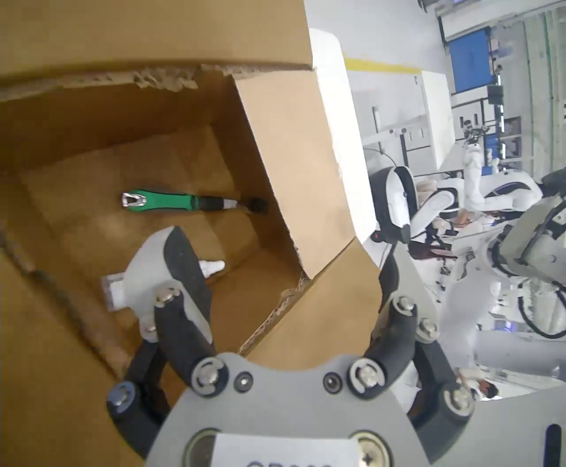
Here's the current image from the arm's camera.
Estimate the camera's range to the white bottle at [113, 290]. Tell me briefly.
21.2 centimeters from the camera.
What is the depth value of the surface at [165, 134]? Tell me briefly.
27.5 centimeters, roughly.
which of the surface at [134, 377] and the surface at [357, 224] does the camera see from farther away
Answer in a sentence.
The surface at [357, 224] is further away.
